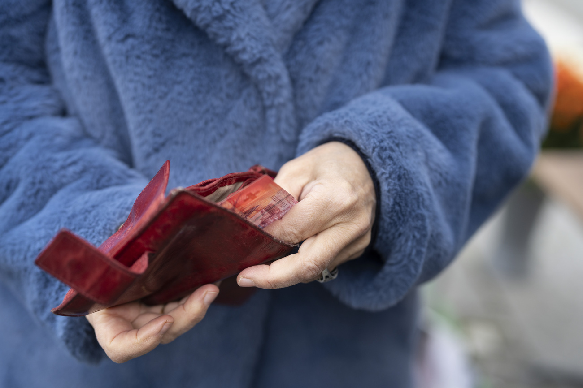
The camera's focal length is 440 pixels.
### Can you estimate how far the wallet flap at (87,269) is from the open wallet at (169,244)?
0.051m

